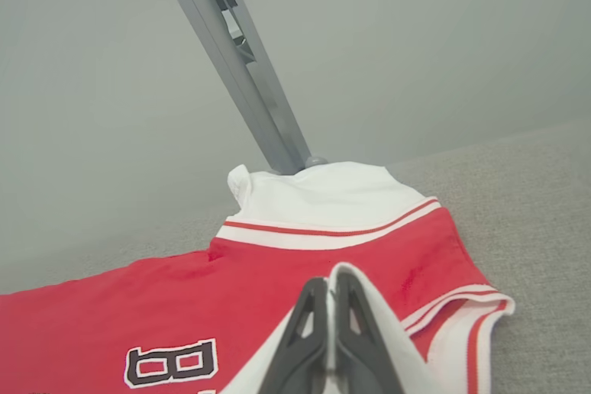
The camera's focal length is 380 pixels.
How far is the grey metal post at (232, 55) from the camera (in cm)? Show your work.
Physical span ≈ 7.5 cm
Edges: (214, 65), (260, 40)
Span in pixels = √((260 − 214)² + (65 − 40)²) = 52 px
Distance from the camera = focal length × physical span / span in pixels = 380 × 7.5 / 52 = 54.8 cm
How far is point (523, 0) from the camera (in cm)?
42.9
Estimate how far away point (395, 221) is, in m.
0.230
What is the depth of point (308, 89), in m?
0.551
